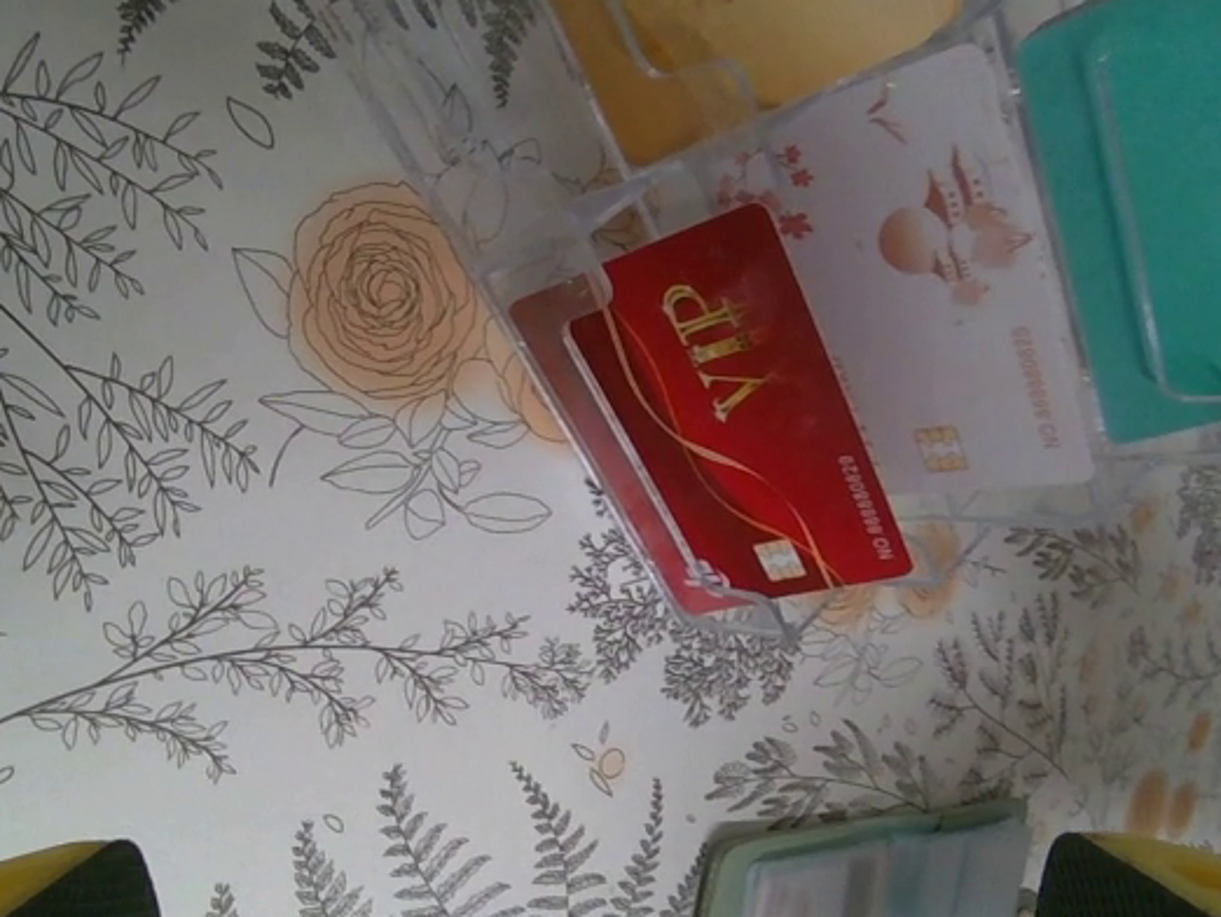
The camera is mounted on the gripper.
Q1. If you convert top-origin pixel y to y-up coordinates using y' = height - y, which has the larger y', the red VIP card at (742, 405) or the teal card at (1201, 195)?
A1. the teal card

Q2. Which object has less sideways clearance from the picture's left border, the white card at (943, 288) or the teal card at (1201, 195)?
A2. the white card

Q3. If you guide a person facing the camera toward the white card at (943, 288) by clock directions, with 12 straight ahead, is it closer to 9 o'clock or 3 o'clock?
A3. 9 o'clock

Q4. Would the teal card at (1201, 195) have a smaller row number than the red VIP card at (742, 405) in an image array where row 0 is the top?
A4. yes

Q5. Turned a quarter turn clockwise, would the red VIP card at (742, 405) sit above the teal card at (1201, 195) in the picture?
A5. yes

